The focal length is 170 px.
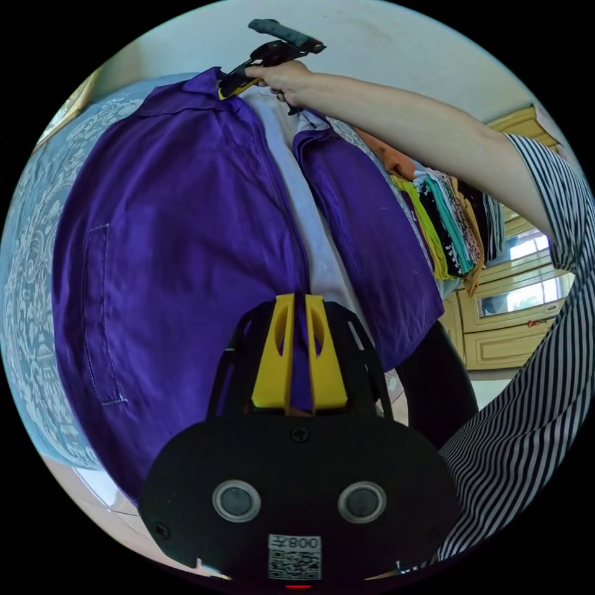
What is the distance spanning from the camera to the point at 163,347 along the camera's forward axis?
0.117m

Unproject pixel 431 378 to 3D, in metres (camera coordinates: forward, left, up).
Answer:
(0.312, -0.305, -0.178)

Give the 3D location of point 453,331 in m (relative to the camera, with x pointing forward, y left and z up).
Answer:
(1.351, -1.566, -0.307)

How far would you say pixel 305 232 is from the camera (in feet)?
0.673

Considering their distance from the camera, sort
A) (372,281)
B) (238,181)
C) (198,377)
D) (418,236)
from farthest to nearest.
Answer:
(418,236) → (372,281) → (238,181) → (198,377)

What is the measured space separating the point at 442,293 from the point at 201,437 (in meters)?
0.710

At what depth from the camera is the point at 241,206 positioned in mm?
178

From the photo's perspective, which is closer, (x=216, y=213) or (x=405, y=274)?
(x=216, y=213)

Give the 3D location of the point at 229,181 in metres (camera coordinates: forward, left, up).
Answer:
(0.176, 0.090, 0.151)

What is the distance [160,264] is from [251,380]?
0.451 ft

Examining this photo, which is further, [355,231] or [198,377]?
[355,231]

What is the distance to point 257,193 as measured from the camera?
19.0 centimetres

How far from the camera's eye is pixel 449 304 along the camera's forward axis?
4.409ft

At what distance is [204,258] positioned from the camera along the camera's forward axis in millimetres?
148

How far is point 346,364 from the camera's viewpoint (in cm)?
7.7

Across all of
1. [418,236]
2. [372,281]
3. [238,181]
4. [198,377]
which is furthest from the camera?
[418,236]

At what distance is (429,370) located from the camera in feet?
1.059

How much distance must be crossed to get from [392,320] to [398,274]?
0.357 ft

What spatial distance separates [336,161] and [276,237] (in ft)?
0.917

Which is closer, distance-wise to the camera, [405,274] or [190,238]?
[190,238]

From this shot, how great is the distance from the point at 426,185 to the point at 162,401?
82.3cm

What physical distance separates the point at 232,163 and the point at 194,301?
0.639ft

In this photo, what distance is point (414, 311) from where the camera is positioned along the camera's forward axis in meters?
0.316
